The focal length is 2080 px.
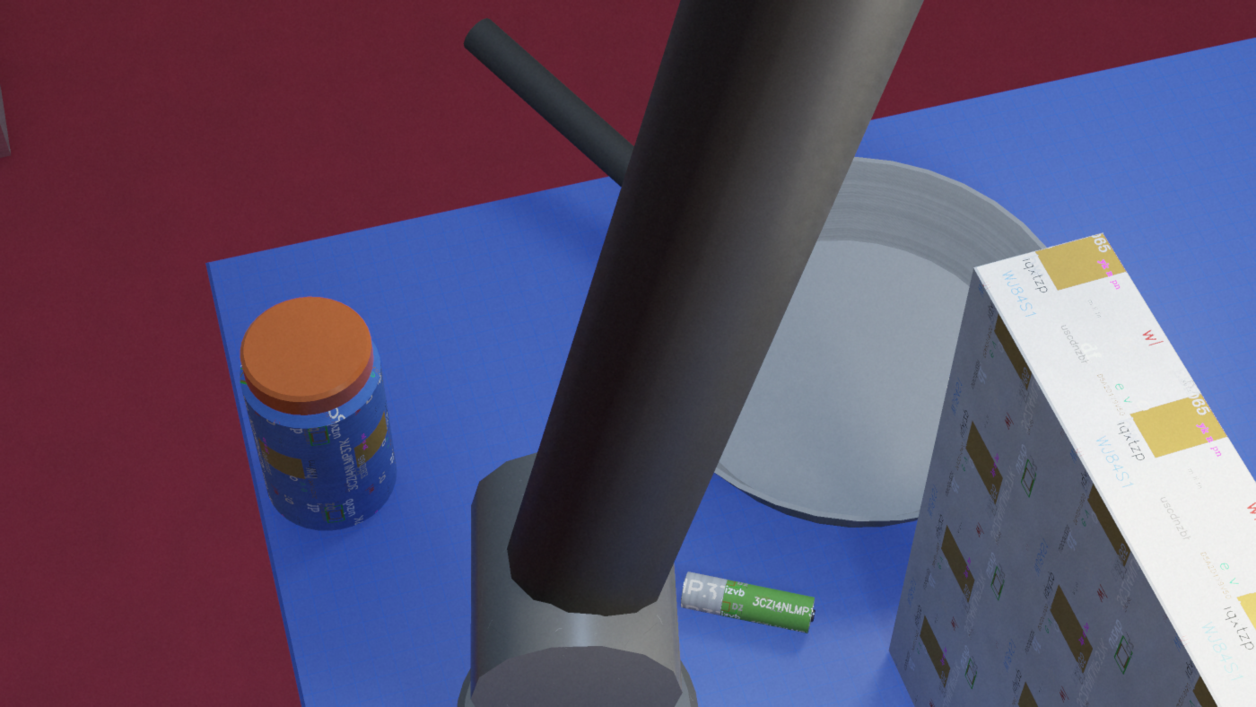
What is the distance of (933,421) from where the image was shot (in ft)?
3.641

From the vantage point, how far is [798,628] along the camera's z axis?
102.9 centimetres

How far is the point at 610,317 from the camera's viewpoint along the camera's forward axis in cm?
70.3

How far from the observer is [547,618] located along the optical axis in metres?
0.832

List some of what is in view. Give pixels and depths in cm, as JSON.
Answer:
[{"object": "jar", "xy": [318, 413], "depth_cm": 98.6}]

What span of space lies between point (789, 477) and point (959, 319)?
144mm

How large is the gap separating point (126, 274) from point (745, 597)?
1.215 metres

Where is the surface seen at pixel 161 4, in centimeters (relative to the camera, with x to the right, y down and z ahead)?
(-52.0, -38.9, 231.7)

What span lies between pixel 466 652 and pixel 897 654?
21.2 cm

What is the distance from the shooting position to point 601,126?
1.162 meters

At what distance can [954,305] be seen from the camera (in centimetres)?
115.6

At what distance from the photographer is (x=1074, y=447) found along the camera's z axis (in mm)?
739

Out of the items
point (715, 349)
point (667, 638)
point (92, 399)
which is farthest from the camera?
point (92, 399)

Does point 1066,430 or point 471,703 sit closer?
point 1066,430

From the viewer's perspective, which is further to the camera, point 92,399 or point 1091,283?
point 92,399

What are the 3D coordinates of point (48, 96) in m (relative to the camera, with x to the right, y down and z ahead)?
(-0.622, -0.276, 2.233)

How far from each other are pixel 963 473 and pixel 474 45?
45.7cm

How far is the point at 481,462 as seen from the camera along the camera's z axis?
109.8 cm
